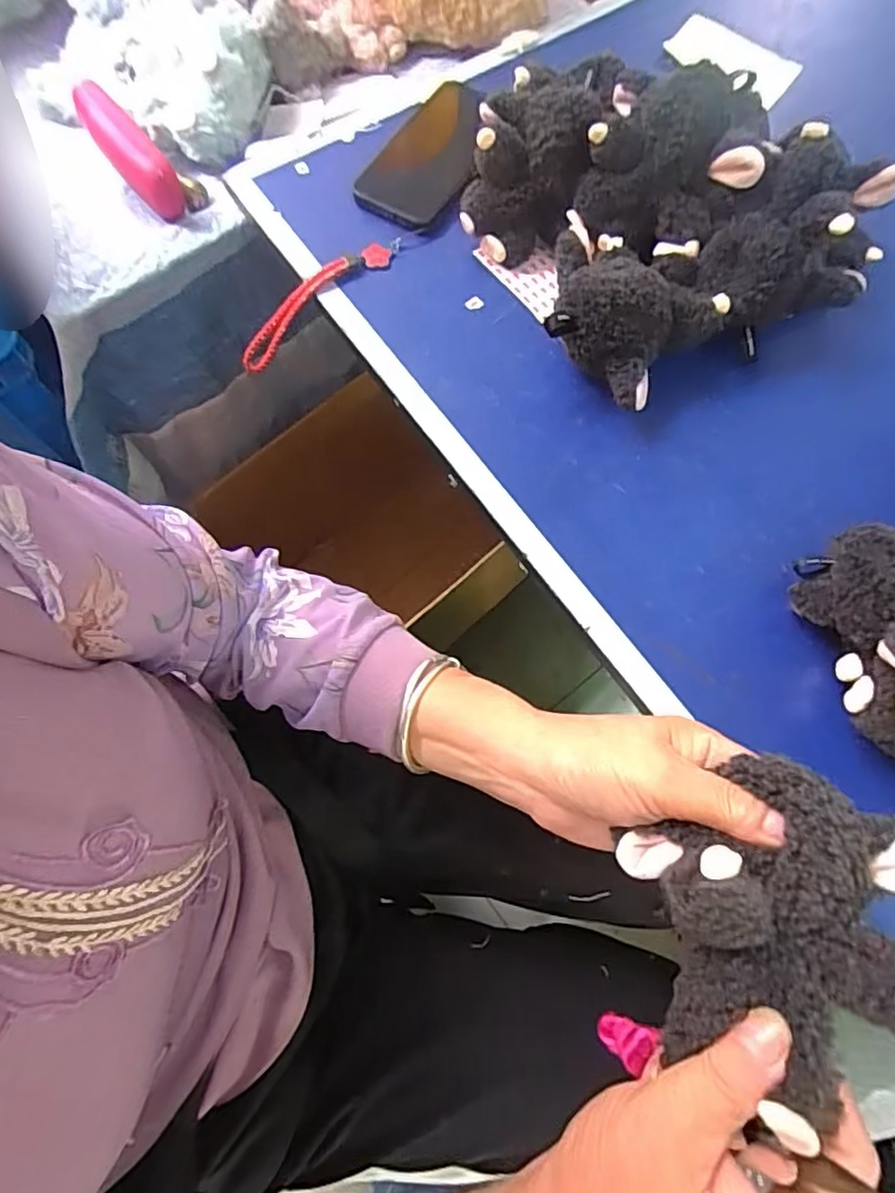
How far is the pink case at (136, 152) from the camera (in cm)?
51.7
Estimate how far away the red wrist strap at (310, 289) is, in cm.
48.8
